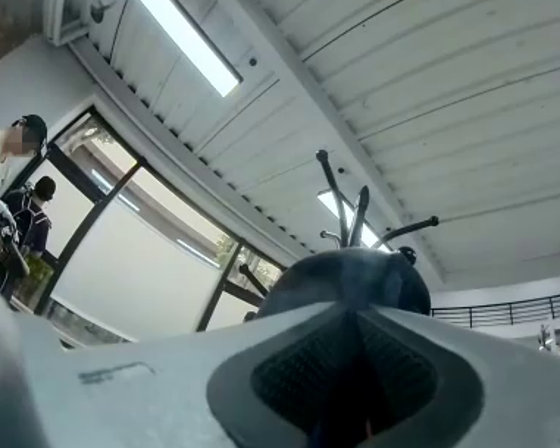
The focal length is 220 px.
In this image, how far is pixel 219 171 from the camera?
275.5 centimetres

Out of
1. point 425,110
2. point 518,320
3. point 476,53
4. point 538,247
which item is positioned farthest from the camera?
point 518,320

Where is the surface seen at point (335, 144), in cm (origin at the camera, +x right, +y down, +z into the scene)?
(37.6, -56.4, 147.9)

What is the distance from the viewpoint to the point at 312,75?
1.299 metres

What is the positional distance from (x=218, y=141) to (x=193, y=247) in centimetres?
141.9

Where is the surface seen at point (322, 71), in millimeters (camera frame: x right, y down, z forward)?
(223, -1002, 1248)

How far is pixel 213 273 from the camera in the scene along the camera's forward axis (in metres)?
3.131

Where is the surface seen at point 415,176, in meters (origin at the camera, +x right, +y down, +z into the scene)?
(1.128, -0.390, 1.606)

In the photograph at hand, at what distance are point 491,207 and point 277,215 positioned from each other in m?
2.576

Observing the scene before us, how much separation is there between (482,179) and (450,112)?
73.3cm

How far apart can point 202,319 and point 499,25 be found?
3.871m

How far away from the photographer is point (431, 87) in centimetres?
98.1

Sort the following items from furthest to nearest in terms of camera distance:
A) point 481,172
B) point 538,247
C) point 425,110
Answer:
point 538,247
point 481,172
point 425,110

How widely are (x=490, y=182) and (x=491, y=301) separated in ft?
19.072

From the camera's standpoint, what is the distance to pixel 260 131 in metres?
1.947

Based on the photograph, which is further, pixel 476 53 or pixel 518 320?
pixel 518 320

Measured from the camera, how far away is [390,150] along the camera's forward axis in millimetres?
1515

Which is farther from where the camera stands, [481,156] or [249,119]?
[249,119]

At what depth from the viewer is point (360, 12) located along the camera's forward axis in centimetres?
84.8

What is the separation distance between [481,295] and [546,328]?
3821 mm

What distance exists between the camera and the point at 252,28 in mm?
1044

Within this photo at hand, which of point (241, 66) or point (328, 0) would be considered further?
point (241, 66)

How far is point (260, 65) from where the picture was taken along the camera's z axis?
1.399 m
